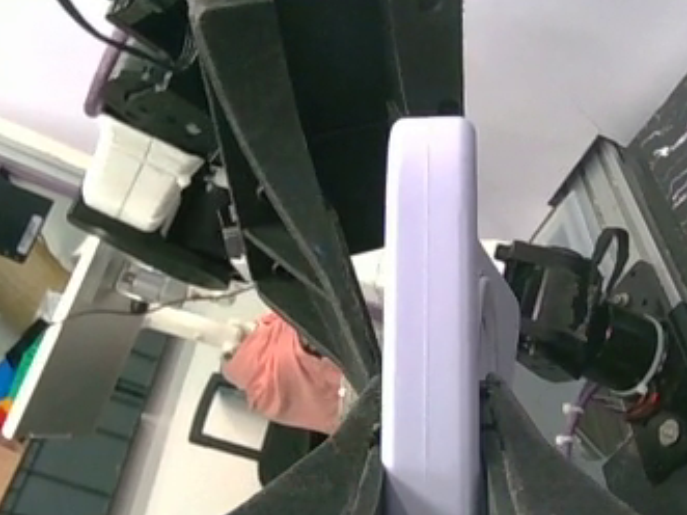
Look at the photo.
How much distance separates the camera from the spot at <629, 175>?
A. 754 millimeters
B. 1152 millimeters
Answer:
A
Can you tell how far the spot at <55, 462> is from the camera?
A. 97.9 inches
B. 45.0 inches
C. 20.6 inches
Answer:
A
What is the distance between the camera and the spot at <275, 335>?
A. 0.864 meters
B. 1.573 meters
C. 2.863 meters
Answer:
B
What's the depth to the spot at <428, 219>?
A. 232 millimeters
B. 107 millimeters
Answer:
B
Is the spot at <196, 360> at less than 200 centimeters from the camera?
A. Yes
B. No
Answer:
B
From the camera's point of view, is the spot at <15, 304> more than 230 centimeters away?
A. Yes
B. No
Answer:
A
